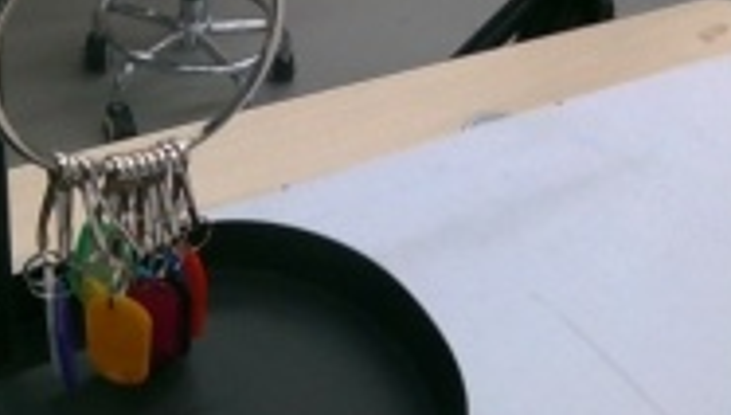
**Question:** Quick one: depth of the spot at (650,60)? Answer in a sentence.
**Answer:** The estimated depth of the spot at (650,60) from the camera is 64.0cm.

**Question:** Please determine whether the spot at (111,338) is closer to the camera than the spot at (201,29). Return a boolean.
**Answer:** True

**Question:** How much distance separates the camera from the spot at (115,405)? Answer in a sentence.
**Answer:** From the viewpoint of this photo, the spot at (115,405) is 31.0cm away.

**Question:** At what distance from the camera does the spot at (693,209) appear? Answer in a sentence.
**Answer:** The camera is separated from the spot at (693,209) by 48.5cm.

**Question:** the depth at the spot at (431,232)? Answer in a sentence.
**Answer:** The estimated depth of the spot at (431,232) from the camera is 42.2cm.

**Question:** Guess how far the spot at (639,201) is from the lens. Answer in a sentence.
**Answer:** The camera depth at the spot at (639,201) is 47.9cm.

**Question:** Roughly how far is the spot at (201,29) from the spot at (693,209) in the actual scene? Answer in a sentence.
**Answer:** The spot at (201,29) and the spot at (693,209) sit about 117.9cm from each other.

